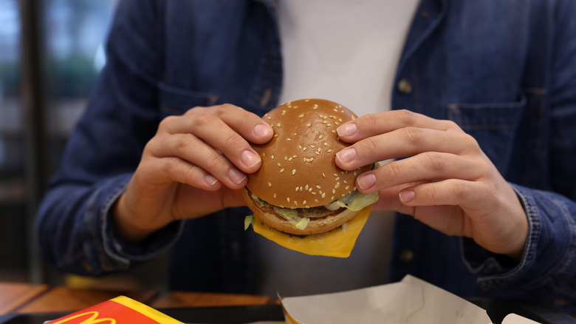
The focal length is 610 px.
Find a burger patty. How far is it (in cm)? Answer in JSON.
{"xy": [303, 211], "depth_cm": 44.4}
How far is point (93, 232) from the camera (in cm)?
52.8
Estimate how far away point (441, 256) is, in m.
0.586
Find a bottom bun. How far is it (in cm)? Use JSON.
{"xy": [314, 216], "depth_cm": 44.1}
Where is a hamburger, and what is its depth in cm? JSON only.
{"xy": [306, 177], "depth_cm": 42.4}
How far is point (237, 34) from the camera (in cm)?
57.7
